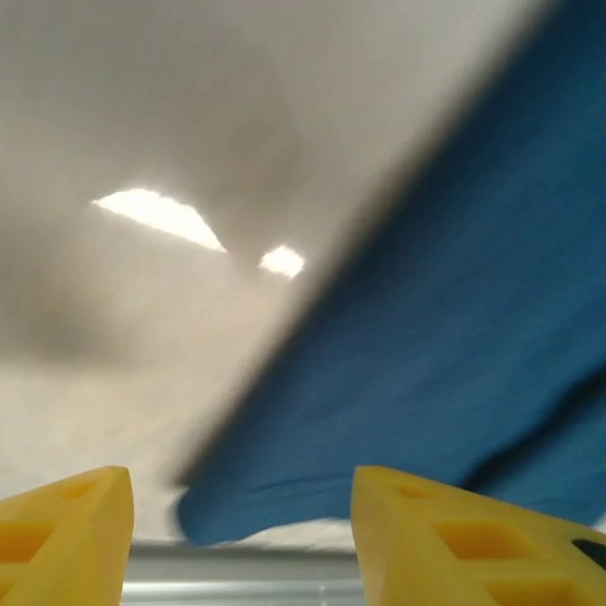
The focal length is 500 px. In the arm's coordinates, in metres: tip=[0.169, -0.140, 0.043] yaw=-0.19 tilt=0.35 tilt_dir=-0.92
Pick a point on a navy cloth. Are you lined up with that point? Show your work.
Navy cloth: pixel (474, 354)
Spot straight below the gripper: (205, 374)
Offset right in the picture: about 0.073 m
Offset up in the picture: about -0.009 m (as if seen from straight overhead; perspective puts the point's pixel above the landing spot)
Picture right, in the arm's axes = (cos(yaw), sin(yaw)) = (cos(-0.19), sin(-0.19)) = (0.982, -0.189)
Picture up, in the arm's axes = (-sin(yaw), cos(yaw)) = (0.189, 0.982)
Move = offset right * picture right + offset up * picture up = 0.073 * (0.982, -0.189) + (-0.009) * (0.189, 0.982) = (0.070, -0.023) m
Target = tip + move = (0.169, -0.140) + (0.070, -0.023) = (0.239, -0.163) m
Length of the move = sqrt(0.070^2 + (-0.023)^2) = 0.074 m
Lined up (within 0.02 m)? 0.074 >= 0.02, so no
